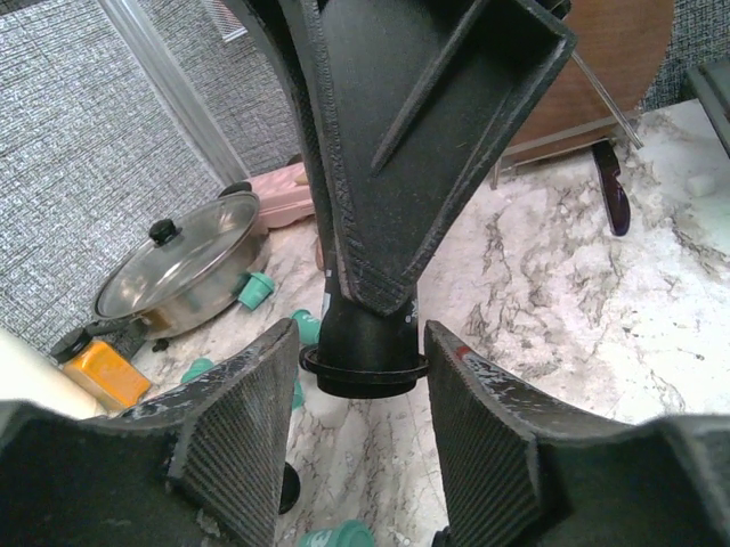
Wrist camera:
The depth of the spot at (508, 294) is 15.6 in.
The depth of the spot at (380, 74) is 4.2 in.
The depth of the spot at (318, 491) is 12.9 in.
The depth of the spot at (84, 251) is 26.2 in.
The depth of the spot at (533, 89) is 4.2 in.
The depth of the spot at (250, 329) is 21.3 in.
